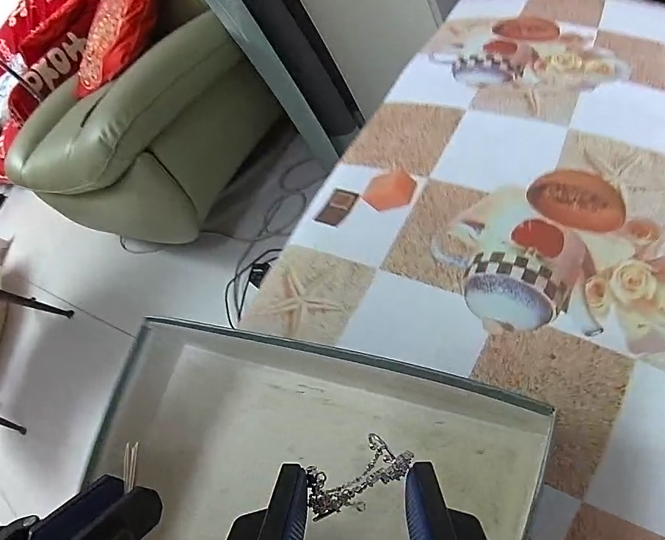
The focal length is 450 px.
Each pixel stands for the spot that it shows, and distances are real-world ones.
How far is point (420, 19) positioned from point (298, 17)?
24.5cm

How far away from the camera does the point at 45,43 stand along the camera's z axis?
141.5 centimetres

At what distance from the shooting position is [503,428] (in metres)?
0.161

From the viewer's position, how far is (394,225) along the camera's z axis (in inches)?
9.59

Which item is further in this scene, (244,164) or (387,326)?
(244,164)

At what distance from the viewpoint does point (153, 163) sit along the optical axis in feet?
2.672

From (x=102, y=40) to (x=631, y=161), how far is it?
132.1 cm

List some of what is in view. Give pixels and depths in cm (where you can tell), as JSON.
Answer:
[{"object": "tray", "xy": [333, 358], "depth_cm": 18.1}, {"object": "thin silver chain", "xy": [352, 489]}]

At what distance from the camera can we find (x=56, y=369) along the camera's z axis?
50.84 inches

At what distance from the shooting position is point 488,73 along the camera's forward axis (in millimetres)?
282

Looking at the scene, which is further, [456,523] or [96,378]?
[96,378]

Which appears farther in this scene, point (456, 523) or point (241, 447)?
point (241, 447)

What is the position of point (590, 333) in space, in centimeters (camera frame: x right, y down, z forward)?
(11.1, 2.3, 17.1)

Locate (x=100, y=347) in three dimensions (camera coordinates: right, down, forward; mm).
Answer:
(-699, 202, 1219)

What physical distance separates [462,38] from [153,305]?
109.5cm

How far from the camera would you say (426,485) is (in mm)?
97

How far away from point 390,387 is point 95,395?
1.221m

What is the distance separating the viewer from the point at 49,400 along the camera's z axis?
1.233 m
